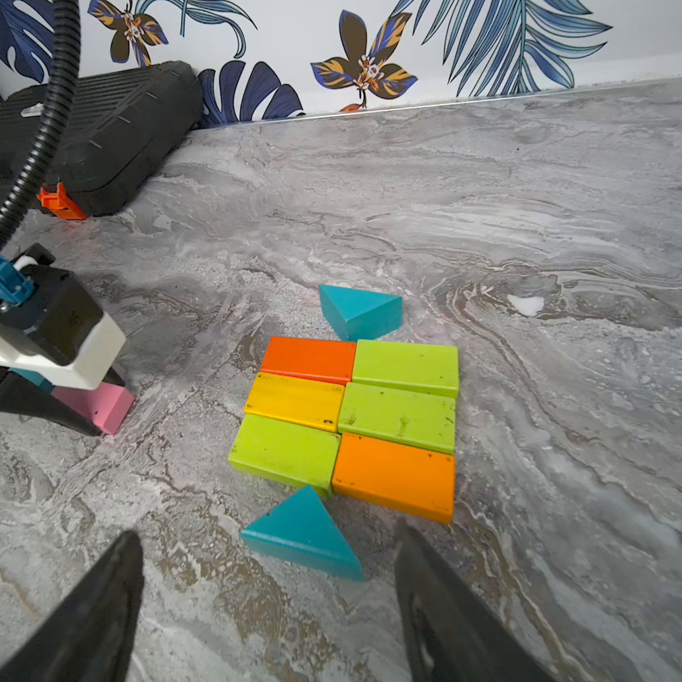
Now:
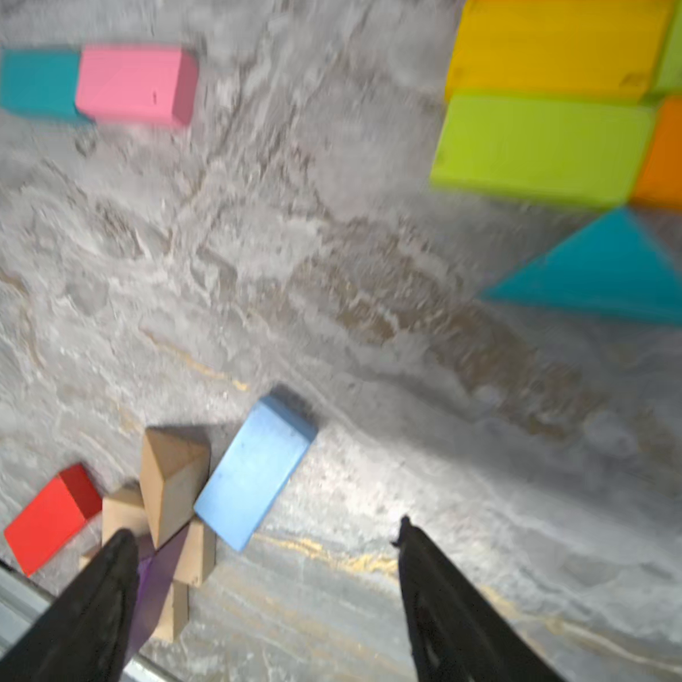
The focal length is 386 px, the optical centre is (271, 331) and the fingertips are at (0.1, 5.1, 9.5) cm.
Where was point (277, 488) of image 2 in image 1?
out of view
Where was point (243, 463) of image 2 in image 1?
out of view
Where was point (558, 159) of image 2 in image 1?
[294, 457]
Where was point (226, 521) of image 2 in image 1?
out of view
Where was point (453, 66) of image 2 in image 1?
[248, 400]
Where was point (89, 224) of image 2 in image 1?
out of view
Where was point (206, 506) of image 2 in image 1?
out of view
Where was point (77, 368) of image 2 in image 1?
out of view
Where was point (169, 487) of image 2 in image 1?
out of view
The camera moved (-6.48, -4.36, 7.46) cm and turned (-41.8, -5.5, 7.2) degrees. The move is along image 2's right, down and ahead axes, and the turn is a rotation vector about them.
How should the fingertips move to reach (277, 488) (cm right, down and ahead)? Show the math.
Same point in image 1: out of view, so can't triangulate
Estimated depth ≈ 16.9 cm
Right of the camera ≈ 0.3 cm
Down from the camera ≈ 6.4 cm
From the fingertips = (right, down, depth) - fingertips = (0.3, 6.4, 16.9) - (0.1, 5.1, 9.5) = (0.2, 1.3, 7.4) cm
If I closed now, would that point be between the fingertips? no
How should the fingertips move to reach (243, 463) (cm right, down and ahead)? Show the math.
Same point in image 1: out of view, so can't triangulate
Estimated depth ≈ 17.3 cm
Right of the camera ≈ -1.2 cm
Down from the camera ≈ 5.5 cm
From the fingertips = (right, down, depth) - fingertips = (-1.2, 5.5, 17.3) - (0.1, 5.1, 9.5) = (-1.3, 0.4, 7.8) cm
If I closed now, would that point be between the fingertips? no
